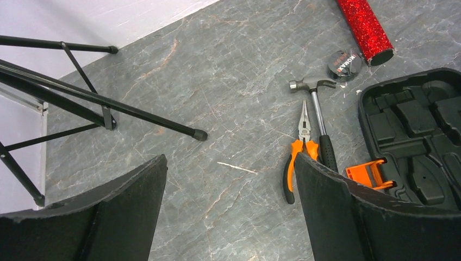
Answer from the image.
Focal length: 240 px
Taking min over x of the image's centre point and the red tube, which would be picked, the centre or the object?

the centre

If a crop mistakenly cut the part of the tripod stand located at [18, 77] out of the photo, which half was removed, left or right?

left

If the camera were level and pointing due north, would the tripod stand located at [18, 77] be toward the east or west?

west

